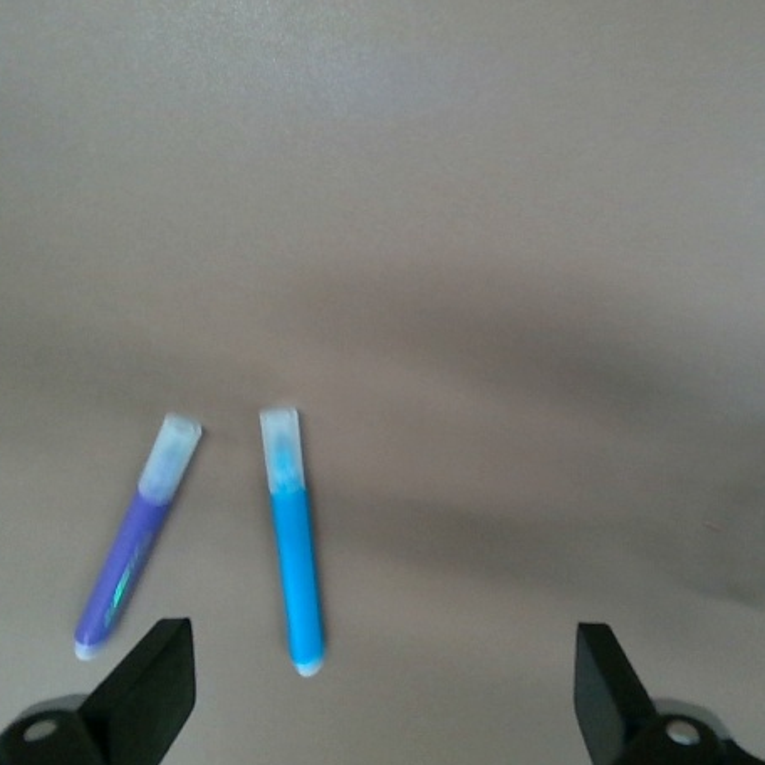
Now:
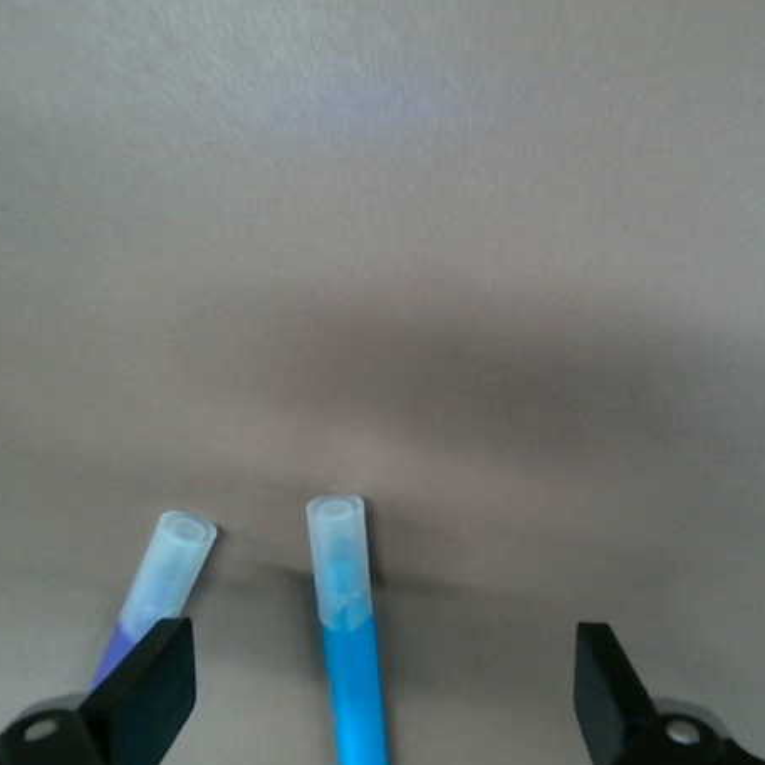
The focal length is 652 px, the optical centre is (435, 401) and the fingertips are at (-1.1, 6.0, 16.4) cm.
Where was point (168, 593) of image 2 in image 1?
[169, 469]
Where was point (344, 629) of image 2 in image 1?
[285, 495]
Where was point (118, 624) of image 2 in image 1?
[136, 490]
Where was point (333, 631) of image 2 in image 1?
[277, 495]
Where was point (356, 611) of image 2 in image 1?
[292, 483]
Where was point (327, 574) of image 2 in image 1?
[272, 461]
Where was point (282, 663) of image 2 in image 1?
[250, 515]
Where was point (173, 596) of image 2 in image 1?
[173, 471]
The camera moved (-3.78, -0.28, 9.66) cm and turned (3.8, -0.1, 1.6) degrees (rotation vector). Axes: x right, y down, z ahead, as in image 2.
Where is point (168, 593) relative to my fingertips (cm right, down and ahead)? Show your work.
In image 1: (169, 469)
Lens distortion: small
Without the rotation = (169, 469) rotated by (-3.8, 0.1, -1.6) degrees = (170, 520)
Parallax in y = 520 - 593 = -73 px
Pixels from centre = 520 - 401 = 119 px
Depth = (focal length * move down - pixels from centre * move ahead) / parallax = (652 * (-0.28) - 119 * 9.66) / (-73) = (-182.56 - 1149.54) / (-73) = -1332.1 / (-73) = 18.2 cm
Right of the camera = (x - centre x) * depth / focal length = (168 - 435) * 18.2 / 652 = -7.5 cm
Down from the camera = (y - centre y) * depth / focal length = (593 - 401) * 18.2 / 652 = 5.4 cm
From the fingertips = (right, down, depth) - fingertips = (-7.5, 5.4, 18.2) - (-1.1, 6.0, 16.4) = (-6.4, -0.6, 1.8) cm
Is that point where the fingertips would close? no
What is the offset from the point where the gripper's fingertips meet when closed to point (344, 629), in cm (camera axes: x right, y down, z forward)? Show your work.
In image 1: (285, 495)
Lens distortion: small
Without the rotation = (285, 495) rotated by (-3.8, 0.1, -1.6) degrees = (288, 544)
Parallax in y = 544 - 629 = -85 px
Pixels from centre = 544 - 401 = 143 px
Depth = (focal length * move down - pixels from centre * move ahead) / parallax = (652 * (-0.28) - 143 * 9.66) / (-85) = (-182.56 - 1381.38) / (-85) = -1563.94 / (-85) = 18.4 cm
Right of the camera = (x - centre x) * depth / focal length = (344 - 435) * 18.4 / 652 = -2.6 cm
Down from the camera = (y - centre y) * depth / focal length = (629 - 401) * 18.4 / 652 = 6.4 cm
From the fingertips = (right, down, depth) - fingertips = (-2.6, 6.4, 18.4) - (-1.1, 6.0, 16.4) = (-1.5, 0.4, 2.0) cm
Is that point where the fingertips would close? no
